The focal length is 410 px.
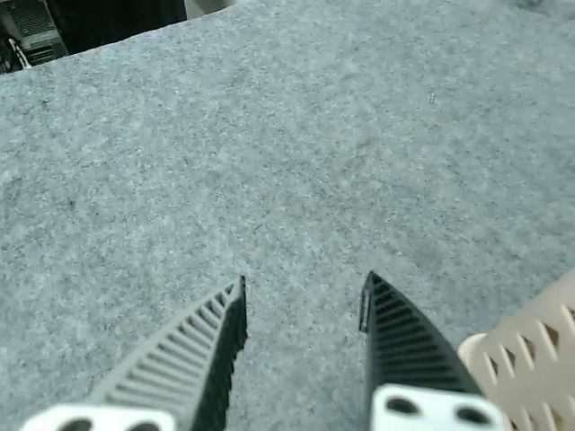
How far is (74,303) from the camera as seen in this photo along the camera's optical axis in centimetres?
18.6

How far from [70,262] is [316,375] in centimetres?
12.6

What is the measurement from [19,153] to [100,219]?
0.198 feet

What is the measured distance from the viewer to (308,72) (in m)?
0.270

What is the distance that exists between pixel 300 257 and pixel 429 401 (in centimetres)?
13.7

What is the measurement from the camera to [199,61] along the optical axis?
0.266 meters

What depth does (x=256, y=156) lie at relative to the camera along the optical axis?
9.24 inches

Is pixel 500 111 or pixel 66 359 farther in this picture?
pixel 500 111

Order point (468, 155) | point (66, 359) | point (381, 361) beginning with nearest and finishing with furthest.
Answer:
point (381, 361), point (66, 359), point (468, 155)

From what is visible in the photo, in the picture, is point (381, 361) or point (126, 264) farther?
point (126, 264)

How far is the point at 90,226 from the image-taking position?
204 mm

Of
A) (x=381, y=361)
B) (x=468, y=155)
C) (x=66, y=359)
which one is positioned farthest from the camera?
(x=468, y=155)

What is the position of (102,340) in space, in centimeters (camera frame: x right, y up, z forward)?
(-7.6, -5.7, 17.9)

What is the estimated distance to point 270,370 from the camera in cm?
18.2

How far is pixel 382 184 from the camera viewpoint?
0.234 meters

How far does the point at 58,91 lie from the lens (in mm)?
240

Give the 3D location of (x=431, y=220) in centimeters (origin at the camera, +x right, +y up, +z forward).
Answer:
(8.4, -0.5, 22.5)

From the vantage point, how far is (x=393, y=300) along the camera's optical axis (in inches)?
4.54

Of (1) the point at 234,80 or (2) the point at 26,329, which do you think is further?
(1) the point at 234,80

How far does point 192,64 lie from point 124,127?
6.4cm

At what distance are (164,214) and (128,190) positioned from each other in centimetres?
2.4

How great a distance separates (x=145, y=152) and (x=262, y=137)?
0.067 m

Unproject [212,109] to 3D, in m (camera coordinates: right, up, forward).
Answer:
(-0.040, 0.062, 0.248)
